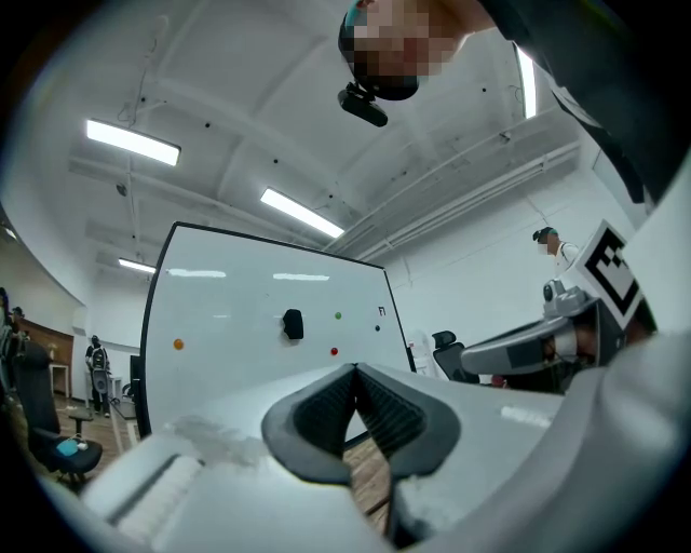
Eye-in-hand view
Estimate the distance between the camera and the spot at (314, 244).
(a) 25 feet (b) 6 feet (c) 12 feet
c
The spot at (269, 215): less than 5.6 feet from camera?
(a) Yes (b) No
b
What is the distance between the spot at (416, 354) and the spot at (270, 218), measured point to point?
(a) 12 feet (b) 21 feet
a
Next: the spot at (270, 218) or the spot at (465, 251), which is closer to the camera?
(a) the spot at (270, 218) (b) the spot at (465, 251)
b
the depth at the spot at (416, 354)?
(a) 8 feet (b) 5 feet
a
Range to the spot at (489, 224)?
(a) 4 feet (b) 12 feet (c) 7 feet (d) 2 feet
c
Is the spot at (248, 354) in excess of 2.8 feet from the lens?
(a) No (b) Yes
a
